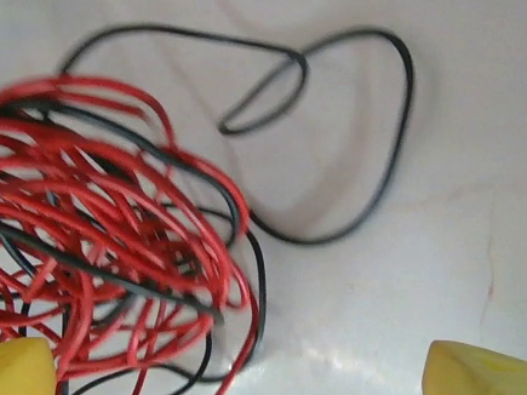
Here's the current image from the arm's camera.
Q: In the approach direction, what's the distance between the fingertips and the dense red coil, in centimetres?
A: 4.4
Q: is the gripper right of the dense red coil
A: yes
